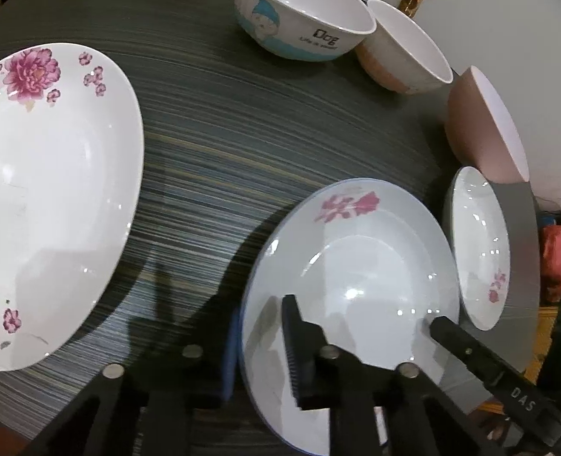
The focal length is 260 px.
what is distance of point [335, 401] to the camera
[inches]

~2.4 in.

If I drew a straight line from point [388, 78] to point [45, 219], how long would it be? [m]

~0.273 m.

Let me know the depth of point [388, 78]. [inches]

~7.6 in.

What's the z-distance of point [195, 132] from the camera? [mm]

~139 mm.

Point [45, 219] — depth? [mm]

~91 mm.

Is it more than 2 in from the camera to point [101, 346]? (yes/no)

Yes.

